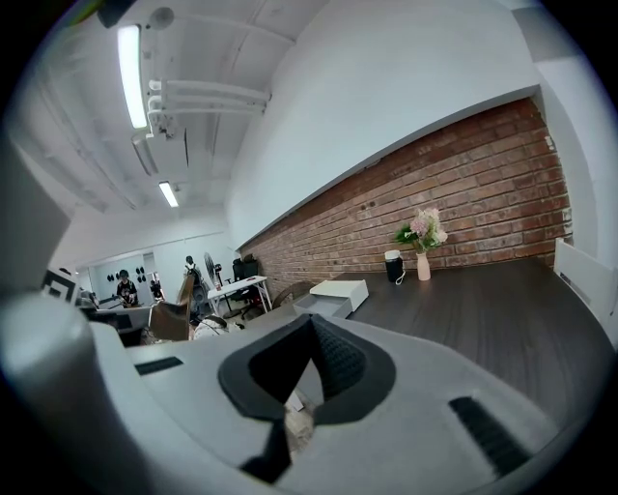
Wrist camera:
Tell me the distance between the spot at pixel (285, 131) and the box seen at (337, 291). (in m) Digits only. -> 1.41
Tell me the distance between the spot at pixel (247, 246) and the spot at pixel (201, 297). (in m) Digits only. -> 1.80
Tell me the distance between the spot at pixel (208, 203) and the spot at pixel (282, 196). (in m) Digits only. -> 4.15
